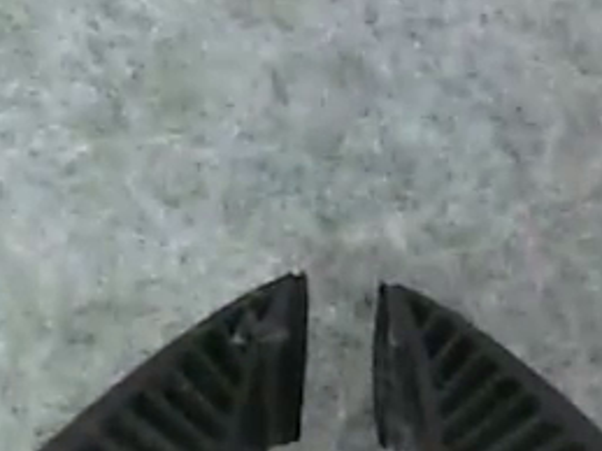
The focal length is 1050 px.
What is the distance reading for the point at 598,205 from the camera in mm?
136

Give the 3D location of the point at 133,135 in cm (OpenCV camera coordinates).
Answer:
(-2.1, -1.1, 13.6)

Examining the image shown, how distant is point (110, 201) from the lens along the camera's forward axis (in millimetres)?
136

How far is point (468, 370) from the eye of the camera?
11.1 cm

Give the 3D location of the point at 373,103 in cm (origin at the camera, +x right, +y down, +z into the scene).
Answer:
(0.9, -1.6, 13.6)

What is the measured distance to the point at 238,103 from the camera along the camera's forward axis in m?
0.136

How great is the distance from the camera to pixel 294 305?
12.0 cm

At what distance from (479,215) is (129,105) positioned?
0.155 ft

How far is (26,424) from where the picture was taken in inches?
5.35

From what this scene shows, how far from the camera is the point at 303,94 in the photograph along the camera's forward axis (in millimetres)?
136

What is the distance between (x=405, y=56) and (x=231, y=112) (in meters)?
0.024

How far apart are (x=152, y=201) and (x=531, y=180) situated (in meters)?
0.049

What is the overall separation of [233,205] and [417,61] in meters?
0.030

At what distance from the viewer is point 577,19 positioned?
0.136 meters

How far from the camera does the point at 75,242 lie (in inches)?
5.35

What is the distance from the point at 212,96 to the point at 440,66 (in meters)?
0.030

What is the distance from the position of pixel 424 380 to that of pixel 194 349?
0.95 inches

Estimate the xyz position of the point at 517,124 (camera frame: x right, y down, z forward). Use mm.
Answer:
(28, -13, 136)
